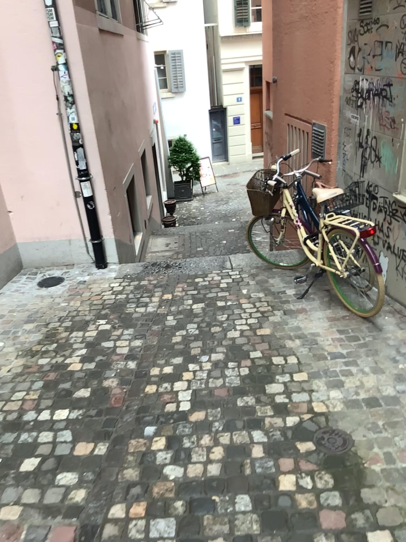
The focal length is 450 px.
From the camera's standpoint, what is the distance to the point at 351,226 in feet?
11.9

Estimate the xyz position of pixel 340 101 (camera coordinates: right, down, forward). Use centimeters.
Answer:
(126, -148, 408)

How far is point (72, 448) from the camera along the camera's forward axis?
2.30 meters

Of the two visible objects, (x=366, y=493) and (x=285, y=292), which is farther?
(x=285, y=292)

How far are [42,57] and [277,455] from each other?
3.94 m

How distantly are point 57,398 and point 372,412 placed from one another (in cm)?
181

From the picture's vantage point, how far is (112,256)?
4961mm

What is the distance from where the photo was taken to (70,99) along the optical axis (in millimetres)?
4273

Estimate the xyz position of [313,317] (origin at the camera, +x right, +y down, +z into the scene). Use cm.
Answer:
(85, 40, 346)

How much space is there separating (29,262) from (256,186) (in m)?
2.62

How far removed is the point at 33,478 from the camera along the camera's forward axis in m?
2.13

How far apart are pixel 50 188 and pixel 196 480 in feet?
11.6

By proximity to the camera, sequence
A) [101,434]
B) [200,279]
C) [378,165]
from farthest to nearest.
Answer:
[200,279], [378,165], [101,434]

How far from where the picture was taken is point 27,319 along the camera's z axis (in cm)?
381

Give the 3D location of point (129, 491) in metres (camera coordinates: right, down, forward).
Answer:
(-0.33, 1.02, 2.03)

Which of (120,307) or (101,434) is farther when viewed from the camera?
(120,307)

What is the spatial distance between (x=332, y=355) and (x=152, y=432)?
1.26 meters

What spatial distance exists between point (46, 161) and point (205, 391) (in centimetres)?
306

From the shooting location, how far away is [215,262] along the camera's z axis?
4898 millimetres

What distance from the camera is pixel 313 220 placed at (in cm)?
396

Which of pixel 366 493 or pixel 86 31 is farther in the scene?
pixel 86 31

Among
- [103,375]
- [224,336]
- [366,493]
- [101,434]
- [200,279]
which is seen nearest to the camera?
[366,493]

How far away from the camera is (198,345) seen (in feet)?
10.5
